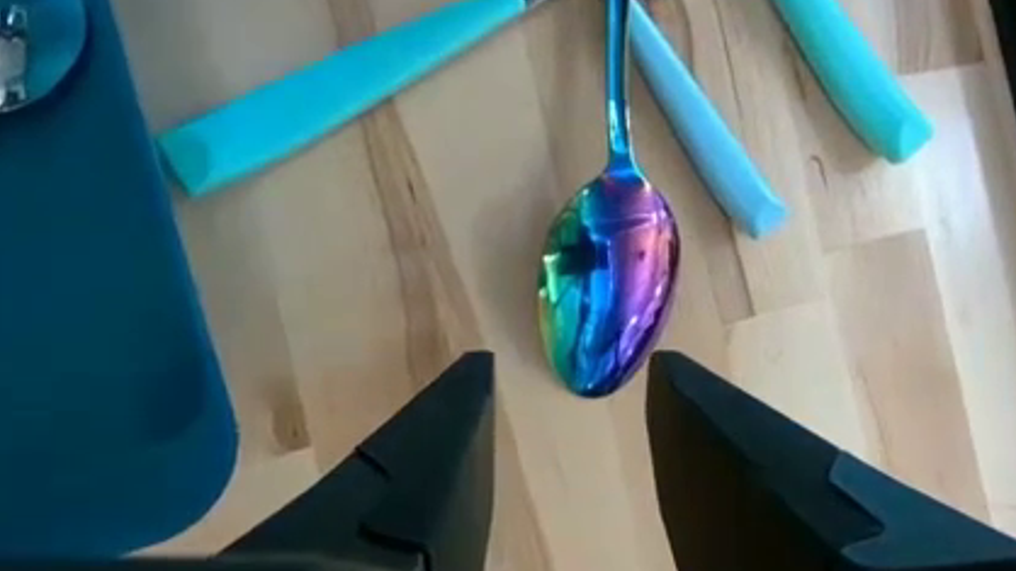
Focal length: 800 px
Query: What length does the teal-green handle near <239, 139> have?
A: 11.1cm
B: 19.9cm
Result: A: 11.1cm
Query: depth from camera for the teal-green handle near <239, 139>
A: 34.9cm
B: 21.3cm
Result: B: 21.3cm
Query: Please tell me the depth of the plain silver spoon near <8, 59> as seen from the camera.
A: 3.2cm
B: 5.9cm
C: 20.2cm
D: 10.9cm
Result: C: 20.2cm
